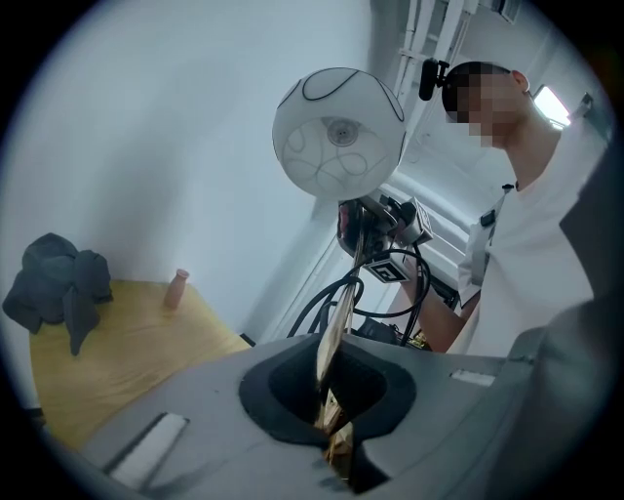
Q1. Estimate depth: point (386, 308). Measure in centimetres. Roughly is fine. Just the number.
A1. 126

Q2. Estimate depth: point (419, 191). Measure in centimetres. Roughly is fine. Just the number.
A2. 93

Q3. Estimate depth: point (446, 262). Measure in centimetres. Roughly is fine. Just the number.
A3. 128

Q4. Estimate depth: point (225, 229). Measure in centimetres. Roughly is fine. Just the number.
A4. 64

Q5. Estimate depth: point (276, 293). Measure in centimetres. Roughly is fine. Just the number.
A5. 133

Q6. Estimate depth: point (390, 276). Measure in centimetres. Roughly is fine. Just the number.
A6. 22

